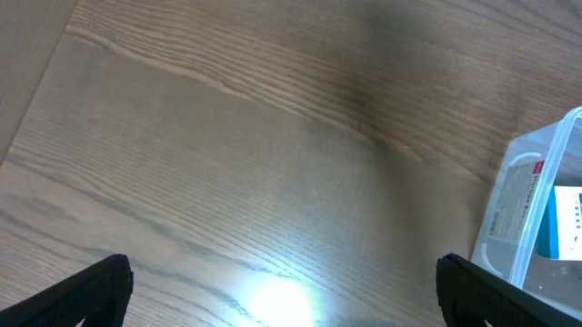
Report the horizontal and vertical correction that brings the gripper in line with the container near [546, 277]. 0.282 m to the right, 0.182 m down
If the hand keeps moving straight where it points, how far until the fingertips are level with the container? 0.165 m
